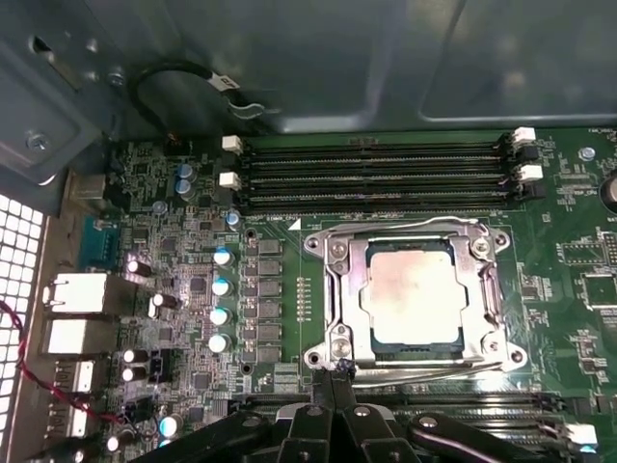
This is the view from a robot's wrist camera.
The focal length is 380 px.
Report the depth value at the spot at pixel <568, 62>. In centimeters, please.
I'd say 16.3 cm.

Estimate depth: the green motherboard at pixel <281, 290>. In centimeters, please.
18.9 cm, roughly.

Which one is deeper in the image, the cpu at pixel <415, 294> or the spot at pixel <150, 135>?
The spot at pixel <150, 135> is further away.

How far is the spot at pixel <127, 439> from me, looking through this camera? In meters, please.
It's roughly 0.173 m from the lens.

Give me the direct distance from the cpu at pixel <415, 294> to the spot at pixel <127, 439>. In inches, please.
About 5.8 in apart.

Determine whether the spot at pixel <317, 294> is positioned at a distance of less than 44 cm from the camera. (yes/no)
Yes

